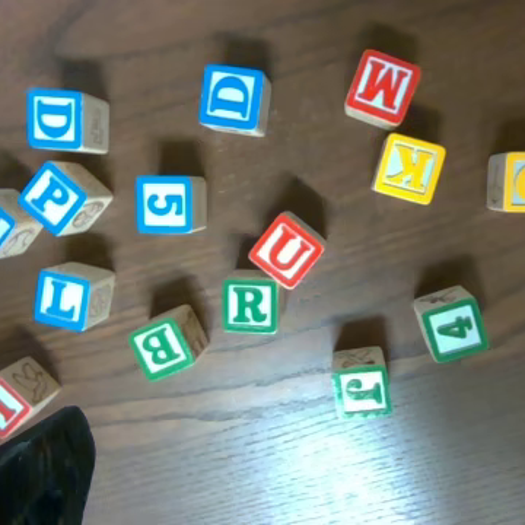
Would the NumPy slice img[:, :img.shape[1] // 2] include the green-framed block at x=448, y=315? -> no
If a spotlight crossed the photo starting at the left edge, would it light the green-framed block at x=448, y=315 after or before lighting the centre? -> after
